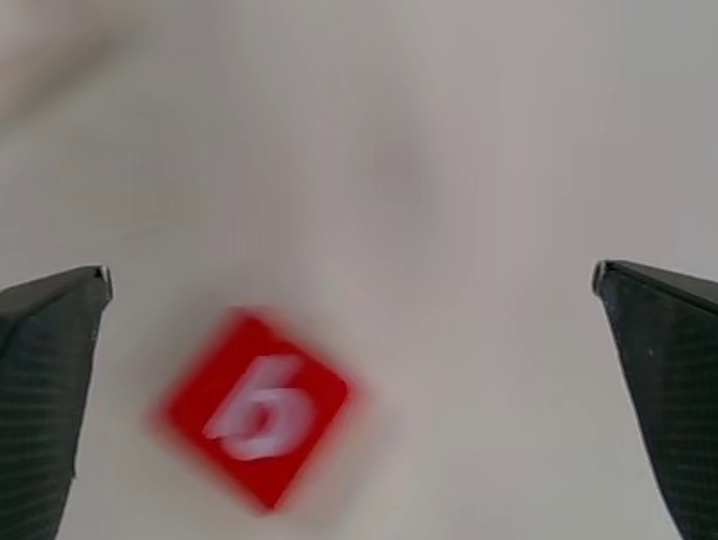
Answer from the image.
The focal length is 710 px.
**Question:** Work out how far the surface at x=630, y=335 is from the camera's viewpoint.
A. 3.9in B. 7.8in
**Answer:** A

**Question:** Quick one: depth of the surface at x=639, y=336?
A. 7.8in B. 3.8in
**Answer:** B

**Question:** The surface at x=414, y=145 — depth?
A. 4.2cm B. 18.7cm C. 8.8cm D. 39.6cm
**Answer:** B

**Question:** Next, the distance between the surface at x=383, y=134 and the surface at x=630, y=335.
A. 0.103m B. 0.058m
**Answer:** A

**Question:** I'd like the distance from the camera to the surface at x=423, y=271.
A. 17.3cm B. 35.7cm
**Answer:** A

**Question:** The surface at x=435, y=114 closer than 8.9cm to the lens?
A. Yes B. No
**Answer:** B

